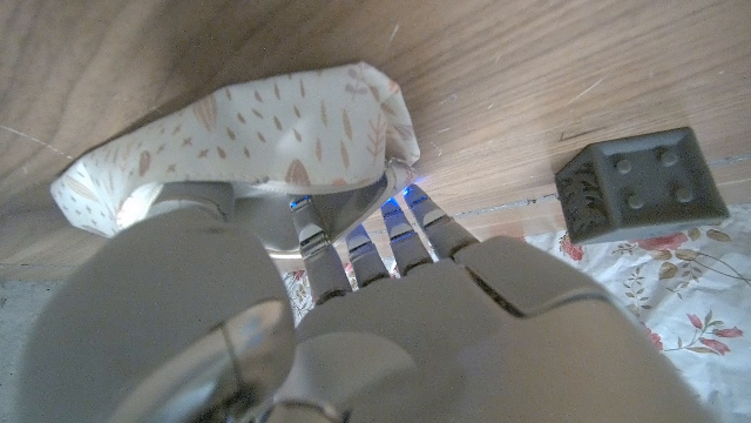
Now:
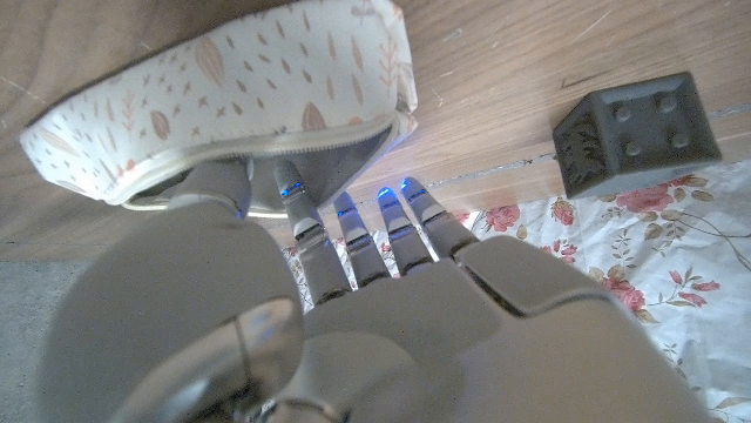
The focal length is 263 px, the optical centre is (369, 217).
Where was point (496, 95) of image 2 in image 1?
[495, 146]
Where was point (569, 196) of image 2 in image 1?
[574, 242]
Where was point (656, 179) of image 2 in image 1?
[662, 230]
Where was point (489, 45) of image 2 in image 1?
[485, 106]
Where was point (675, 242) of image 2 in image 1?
[692, 283]
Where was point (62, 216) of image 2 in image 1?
[75, 243]
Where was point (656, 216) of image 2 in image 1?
[670, 255]
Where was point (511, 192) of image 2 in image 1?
[517, 226]
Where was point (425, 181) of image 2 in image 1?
hidden
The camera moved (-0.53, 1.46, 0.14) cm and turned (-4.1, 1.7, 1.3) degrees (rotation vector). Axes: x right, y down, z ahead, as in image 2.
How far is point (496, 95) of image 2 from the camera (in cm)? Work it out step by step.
Match in image 1: (495, 146)
Lens distortion: small, but non-square pixels can throw off triangulation
Depth ≈ 15.8 cm
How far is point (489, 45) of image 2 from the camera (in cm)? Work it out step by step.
Match in image 1: (485, 106)
Lens distortion: small, but non-square pixels can throw off triangulation
Depth ≈ 12.0 cm
